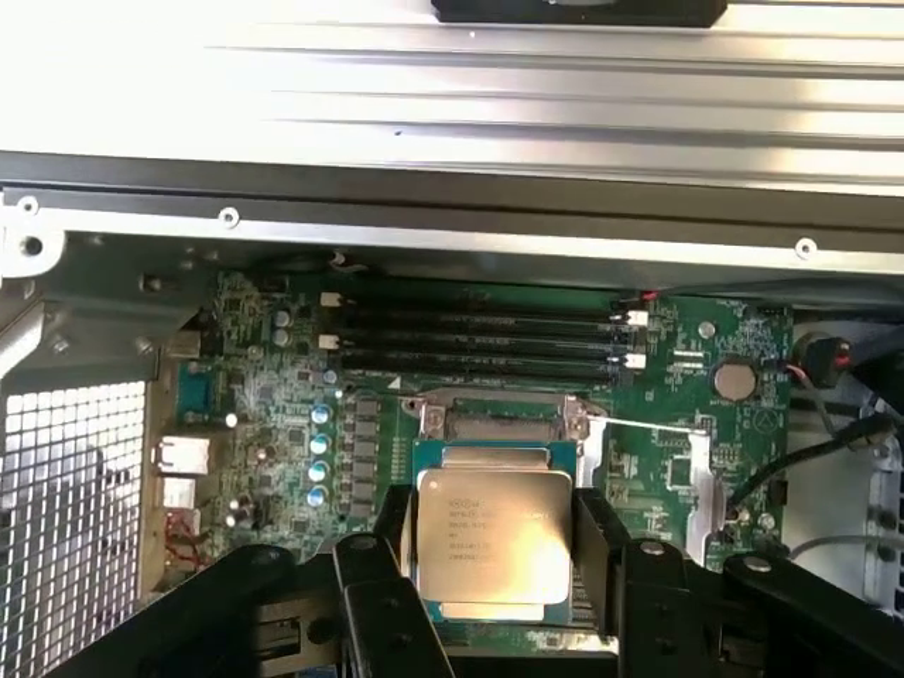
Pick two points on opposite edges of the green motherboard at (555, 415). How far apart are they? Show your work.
Actual size ≈ 31.2 cm
Opposite edges: (177, 415), (786, 415)
Apparent size = 786 − 177 = 609 px
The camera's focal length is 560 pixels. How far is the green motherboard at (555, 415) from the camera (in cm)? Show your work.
Depth = focal length × actual size / apparent size = 560 × 31.2 / 609 = 28.7 cm
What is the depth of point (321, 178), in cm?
13.4
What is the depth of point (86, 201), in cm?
13.7
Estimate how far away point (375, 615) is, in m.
0.081
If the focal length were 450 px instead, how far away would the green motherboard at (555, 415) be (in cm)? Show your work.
Depth = focal length × actual size / apparent size = 450 × 31.2 / 609 = 23.1 cm
